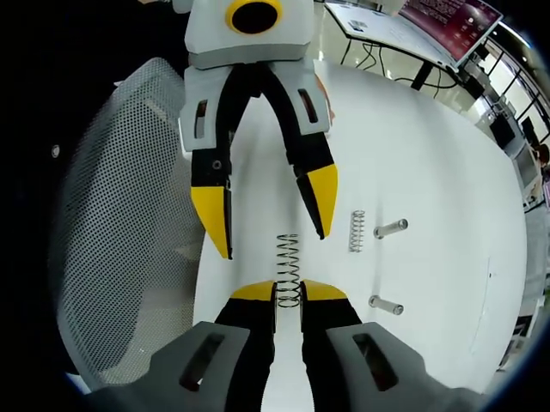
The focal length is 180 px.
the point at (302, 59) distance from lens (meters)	0.098
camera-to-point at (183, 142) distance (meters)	0.097
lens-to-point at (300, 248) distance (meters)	0.209
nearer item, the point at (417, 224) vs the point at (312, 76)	point at (312, 76)
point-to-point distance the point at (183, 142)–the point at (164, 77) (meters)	0.137
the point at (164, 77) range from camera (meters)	0.140
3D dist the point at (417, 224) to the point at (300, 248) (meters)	0.181
